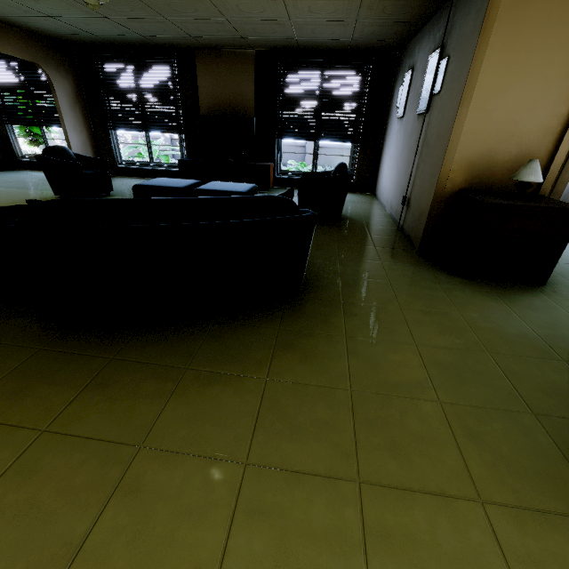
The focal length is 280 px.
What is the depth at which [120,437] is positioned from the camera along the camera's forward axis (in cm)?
136

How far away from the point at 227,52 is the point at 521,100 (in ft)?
19.0

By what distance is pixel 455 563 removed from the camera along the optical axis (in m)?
1.01

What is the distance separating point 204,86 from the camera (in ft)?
21.2

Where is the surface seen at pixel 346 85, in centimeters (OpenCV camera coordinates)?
(135, -433, 620)

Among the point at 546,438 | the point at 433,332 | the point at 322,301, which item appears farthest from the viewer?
the point at 322,301

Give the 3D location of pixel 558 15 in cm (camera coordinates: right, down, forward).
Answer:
(243, -239, 253)

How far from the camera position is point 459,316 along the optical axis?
7.93ft

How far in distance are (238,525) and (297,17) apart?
19.2 feet

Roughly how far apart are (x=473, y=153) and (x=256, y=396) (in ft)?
11.1

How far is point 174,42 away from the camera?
5.85 m

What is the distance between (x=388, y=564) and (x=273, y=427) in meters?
0.66

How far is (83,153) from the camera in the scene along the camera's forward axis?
23.5ft

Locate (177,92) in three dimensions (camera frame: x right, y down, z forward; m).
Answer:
(-2.50, -4.50, 6.65)

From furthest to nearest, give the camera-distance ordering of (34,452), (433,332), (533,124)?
1. (533,124)
2. (433,332)
3. (34,452)

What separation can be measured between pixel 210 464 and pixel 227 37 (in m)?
6.89

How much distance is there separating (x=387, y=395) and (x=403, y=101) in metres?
5.44

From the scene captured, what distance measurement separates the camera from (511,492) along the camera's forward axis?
4.01 ft

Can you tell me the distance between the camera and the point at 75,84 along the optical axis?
674cm

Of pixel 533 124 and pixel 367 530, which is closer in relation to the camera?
pixel 367 530

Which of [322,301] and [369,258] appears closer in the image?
[322,301]

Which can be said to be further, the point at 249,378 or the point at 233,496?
the point at 249,378

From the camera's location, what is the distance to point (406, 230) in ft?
13.8
